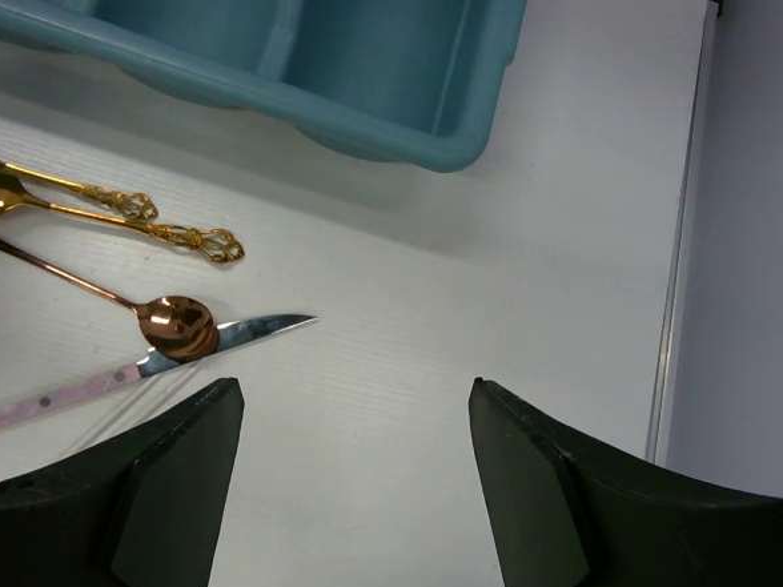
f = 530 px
**Question:** Which side should I shove the copper spoon located at (177, 325) from, right or left, so it slides out of the frame across the more distant side edge?
**Answer:** left

**Question:** Which border of the image, left or right, is nearer to the shiny blade located at (237, 333)?
**Answer:** left

